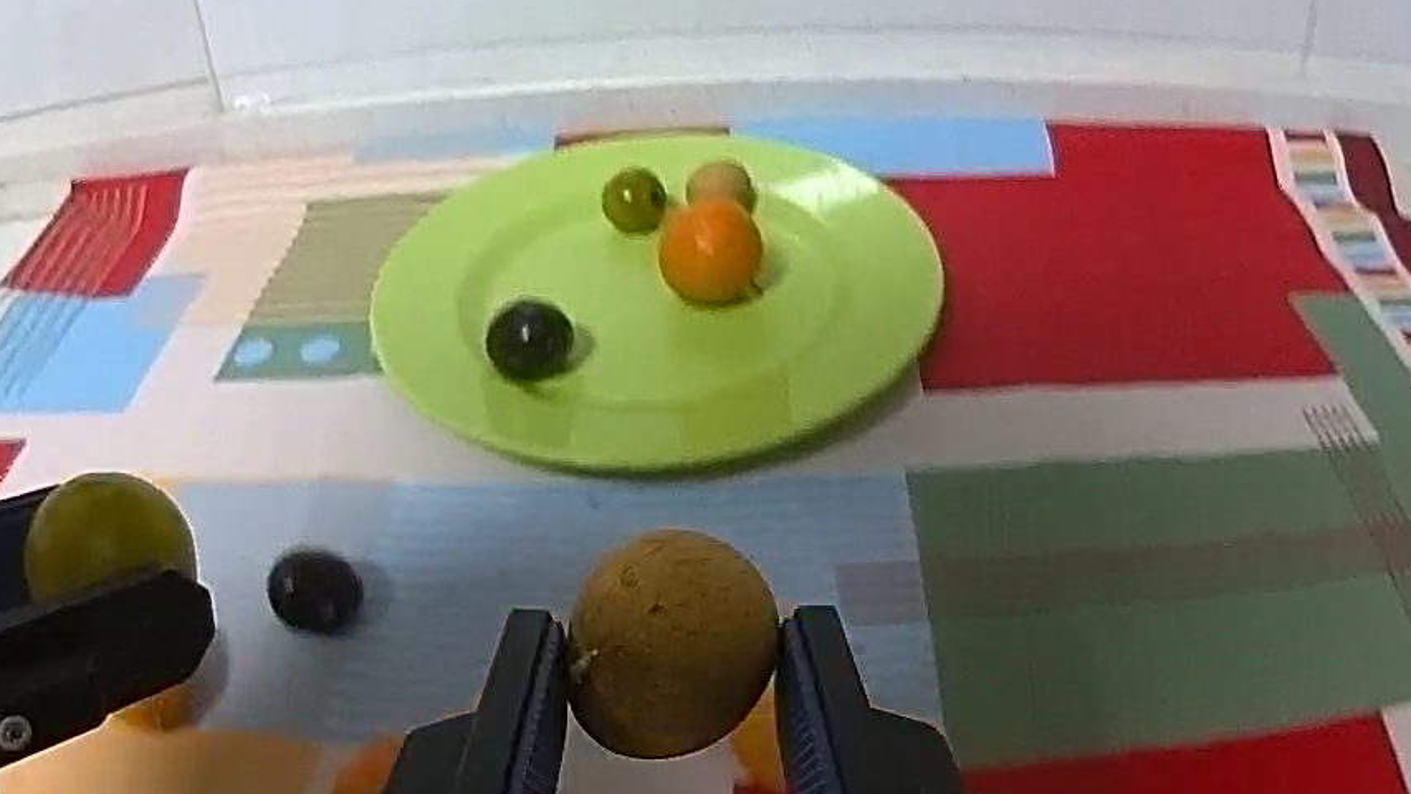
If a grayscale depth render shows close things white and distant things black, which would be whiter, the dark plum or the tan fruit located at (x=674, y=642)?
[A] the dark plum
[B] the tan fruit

B

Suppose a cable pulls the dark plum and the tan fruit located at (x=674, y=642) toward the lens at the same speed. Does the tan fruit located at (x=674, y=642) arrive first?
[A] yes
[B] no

A

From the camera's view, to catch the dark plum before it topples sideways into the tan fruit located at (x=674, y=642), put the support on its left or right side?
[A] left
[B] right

B

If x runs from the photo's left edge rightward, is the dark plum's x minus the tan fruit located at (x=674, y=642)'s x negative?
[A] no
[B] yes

B

